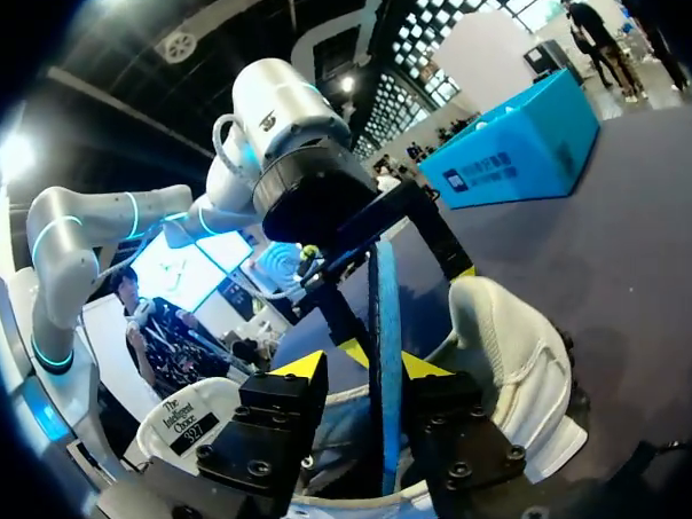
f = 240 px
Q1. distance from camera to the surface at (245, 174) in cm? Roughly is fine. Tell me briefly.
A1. About 25 cm from the camera.

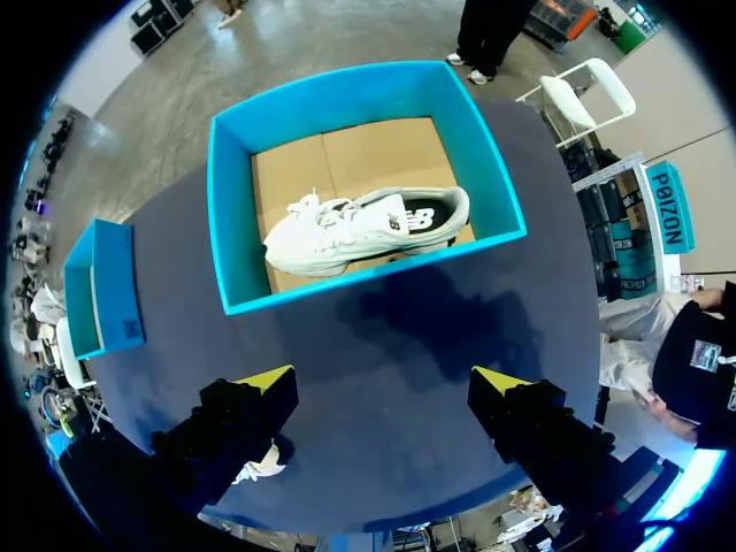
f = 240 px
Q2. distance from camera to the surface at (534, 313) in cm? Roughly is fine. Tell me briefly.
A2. About 40 cm from the camera.

